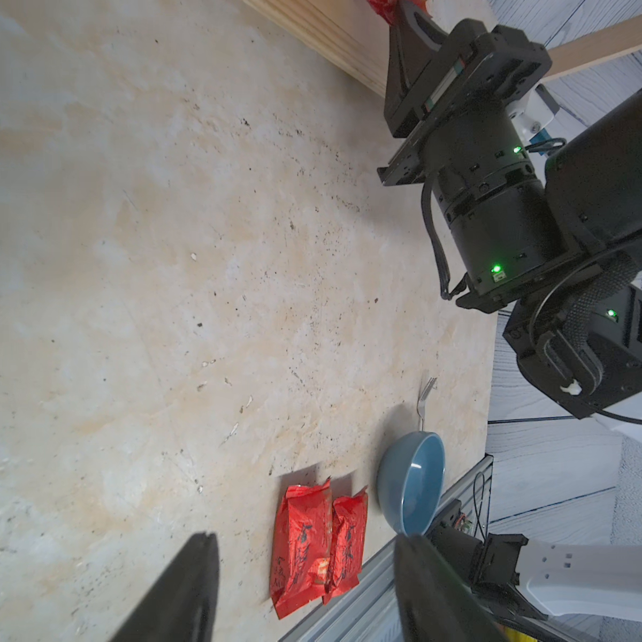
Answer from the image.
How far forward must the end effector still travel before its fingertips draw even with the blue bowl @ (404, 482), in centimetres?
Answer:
Around 21.3 centimetres to go.
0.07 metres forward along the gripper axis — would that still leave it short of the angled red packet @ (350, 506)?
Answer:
yes
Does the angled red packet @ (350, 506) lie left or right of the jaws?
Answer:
From what I can see, right.
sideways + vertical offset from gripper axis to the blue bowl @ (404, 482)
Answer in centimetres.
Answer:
The alignment correction needed for the blue bowl @ (404, 482) in the gripper frame is 11.4 centimetres right and 20.9 centimetres down.
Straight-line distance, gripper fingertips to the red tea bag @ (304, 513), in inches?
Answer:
Estimated at 8.6 inches.
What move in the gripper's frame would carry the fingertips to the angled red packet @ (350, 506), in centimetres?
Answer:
It's 5.2 centimetres right, 20.0 centimetres down and 17.7 centimetres forward.
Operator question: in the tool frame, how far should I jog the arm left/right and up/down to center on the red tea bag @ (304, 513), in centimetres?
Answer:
The alignment correction needed for the red tea bag @ (304, 513) in the tool frame is 0.6 centimetres right and 16.5 centimetres down.
